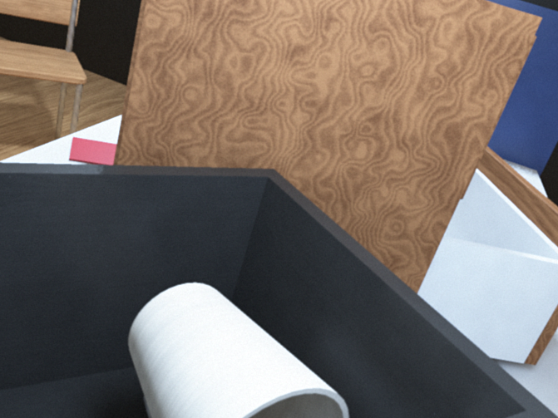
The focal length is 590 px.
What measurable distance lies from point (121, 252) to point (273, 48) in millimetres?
179

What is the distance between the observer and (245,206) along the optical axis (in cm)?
43.8

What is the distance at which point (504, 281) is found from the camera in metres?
0.561

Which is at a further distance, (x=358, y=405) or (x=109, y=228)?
(x=109, y=228)

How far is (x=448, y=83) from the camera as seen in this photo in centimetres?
44.9

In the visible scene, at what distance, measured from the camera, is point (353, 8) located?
418 mm

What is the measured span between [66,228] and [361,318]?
190 millimetres

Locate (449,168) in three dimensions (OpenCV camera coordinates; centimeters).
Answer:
(13.7, -3.3, 48.2)

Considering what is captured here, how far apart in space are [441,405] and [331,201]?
0.689 feet

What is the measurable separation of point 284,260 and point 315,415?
136 millimetres

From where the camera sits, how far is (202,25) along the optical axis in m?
0.413

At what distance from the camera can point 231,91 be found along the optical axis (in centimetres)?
43.6

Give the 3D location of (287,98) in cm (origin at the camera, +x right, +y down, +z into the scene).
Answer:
(0.6, -8.2, 44.2)

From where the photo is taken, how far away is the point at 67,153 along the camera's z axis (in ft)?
2.546

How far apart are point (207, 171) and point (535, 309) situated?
1.187 ft

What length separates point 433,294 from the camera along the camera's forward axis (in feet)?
1.837

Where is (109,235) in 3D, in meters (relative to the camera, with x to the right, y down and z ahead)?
(-0.112, 0.017, 0.388)

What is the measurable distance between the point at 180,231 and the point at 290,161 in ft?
0.350

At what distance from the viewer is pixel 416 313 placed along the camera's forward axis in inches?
12.68
